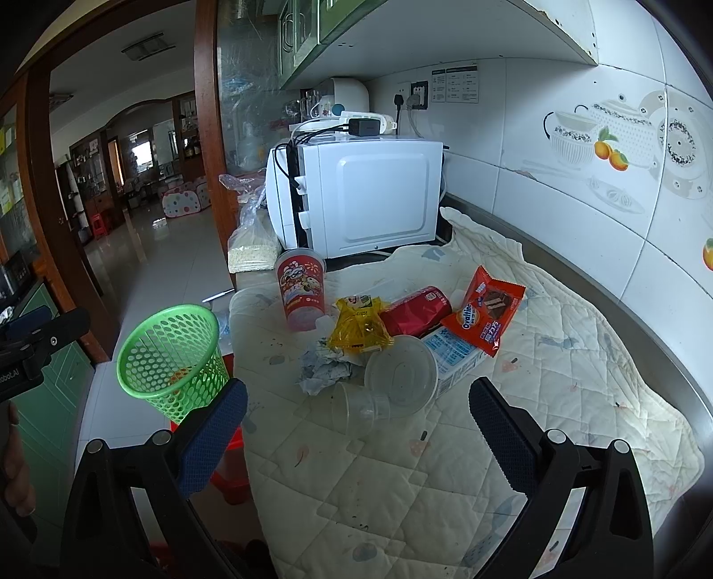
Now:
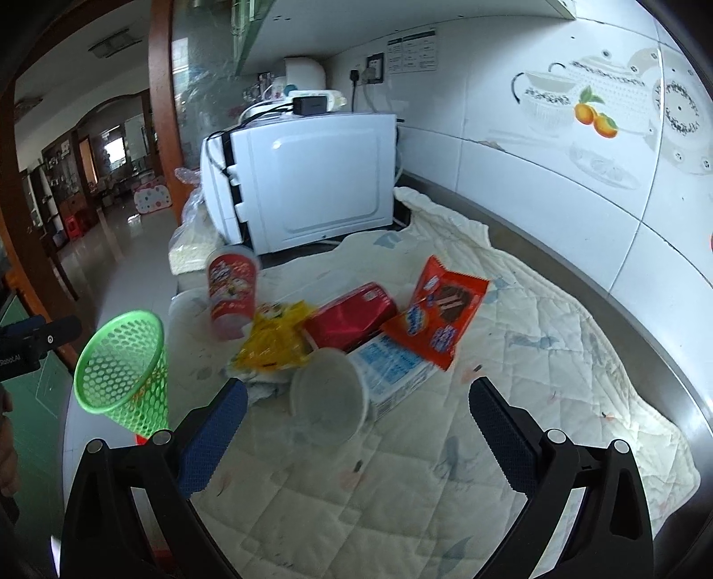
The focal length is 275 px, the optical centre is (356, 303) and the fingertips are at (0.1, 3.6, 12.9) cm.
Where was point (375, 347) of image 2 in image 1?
[437, 338]
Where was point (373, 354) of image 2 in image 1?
[435, 343]
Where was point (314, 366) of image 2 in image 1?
[389, 351]
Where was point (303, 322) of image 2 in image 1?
[378, 315]
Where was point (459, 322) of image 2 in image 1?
[503, 319]
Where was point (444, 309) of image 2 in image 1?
[491, 308]
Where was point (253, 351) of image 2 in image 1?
[348, 333]
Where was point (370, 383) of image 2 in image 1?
[437, 364]
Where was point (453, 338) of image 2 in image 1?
[498, 331]
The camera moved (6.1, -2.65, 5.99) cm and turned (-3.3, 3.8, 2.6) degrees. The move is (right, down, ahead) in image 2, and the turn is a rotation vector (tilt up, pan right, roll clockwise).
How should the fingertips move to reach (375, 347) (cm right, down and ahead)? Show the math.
In image 1: (437, 338)
Lens distortion: too large to triangulate
Depth by eye ≈ 28.7 cm
Right of the camera = (x - centre x) · depth / focal length = (375 - 356) · 28.7 / 275 = 2.0 cm
Down from the camera = (y - centre y) · depth / focal length = (347 - 303) · 28.7 / 275 = 4.6 cm
From the fingertips = (right, down, depth) - fingertips = (2.0, 4.6, 28.7) - (0.1, 3.6, 12.9) = (1.9, 1.0, 15.8) cm
Would closing now pinch that exact spot? no
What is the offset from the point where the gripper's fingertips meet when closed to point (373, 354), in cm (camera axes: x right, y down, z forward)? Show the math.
In image 1: (435, 343)
Lens distortion: too large to triangulate
Depth by eye ≈ 28.0 cm
Right of the camera = (x - centre x) · depth / focal length = (373 - 356) · 28.0 / 275 = 1.7 cm
Down from the camera = (y - centre y) · depth / focal length = (354 - 303) · 28.0 / 275 = 5.2 cm
From the fingertips = (right, down, depth) - fingertips = (1.7, 5.2, 28.0) - (0.1, 3.6, 12.9) = (1.6, 1.6, 15.1) cm
Would closing now pinch that exact spot? no
